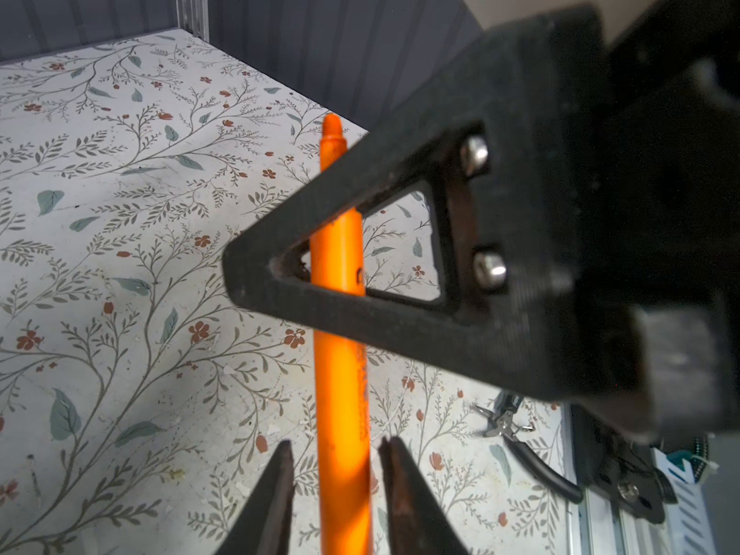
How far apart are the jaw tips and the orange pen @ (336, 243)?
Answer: About 6.0 centimeters.
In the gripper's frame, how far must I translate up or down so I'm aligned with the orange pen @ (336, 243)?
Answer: 5.9 centimeters up.
